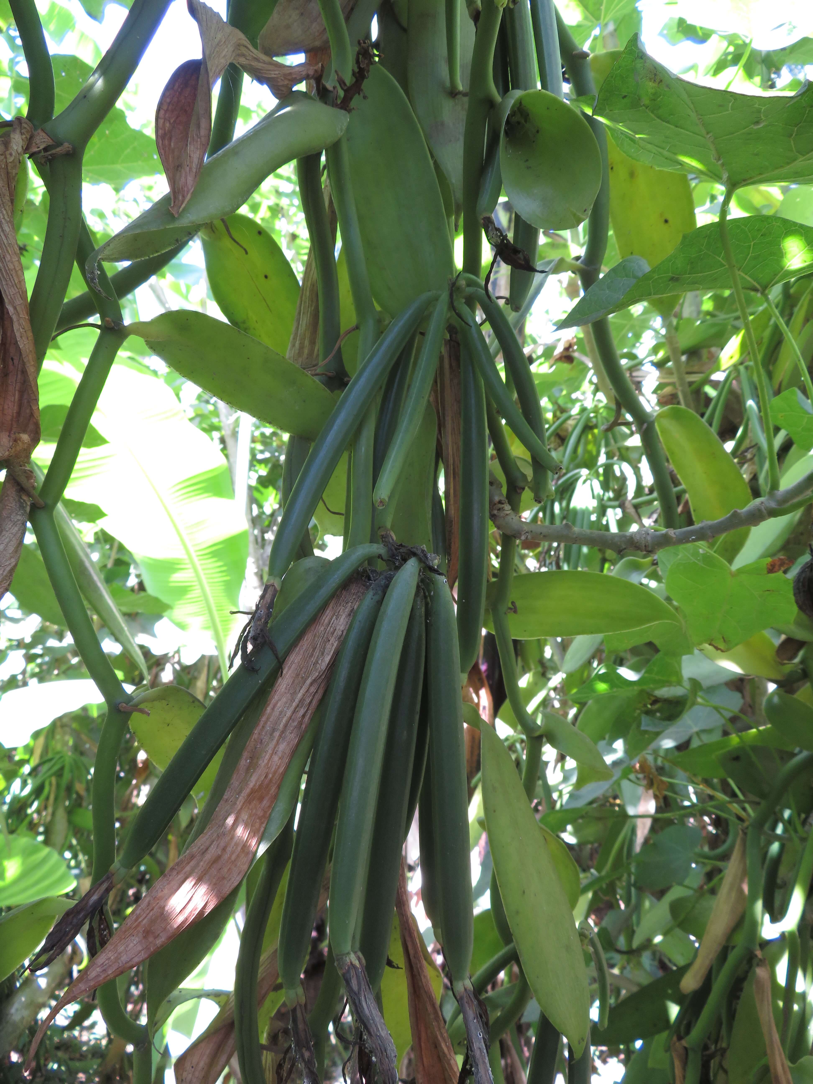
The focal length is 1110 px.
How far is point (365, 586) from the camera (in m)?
0.413
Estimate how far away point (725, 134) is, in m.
0.481
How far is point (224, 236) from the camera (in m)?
0.588
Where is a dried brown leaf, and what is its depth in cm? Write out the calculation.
Pixel: (230, 815)
Edges: (30, 1062), (364, 585)
Size in the image = sqrt((364 - 30)^2 + (1062 - 585)^2) = 582 px
Actual size: about 19.3 cm
Distance = focal length * actual size / size in the image = 1110 * 19.3 / 582 = 36.8 cm
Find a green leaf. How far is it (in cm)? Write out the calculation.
Pixel: (533, 899)
Edges: (485, 726), (579, 1052)
Size in the image = sqrt((579 - 485)^2 + (1052 - 726)^2) = 339 px
Actual size: about 13.8 cm
Distance = focal length * actual size / size in the image = 1110 * 13.8 / 339 = 45.2 cm
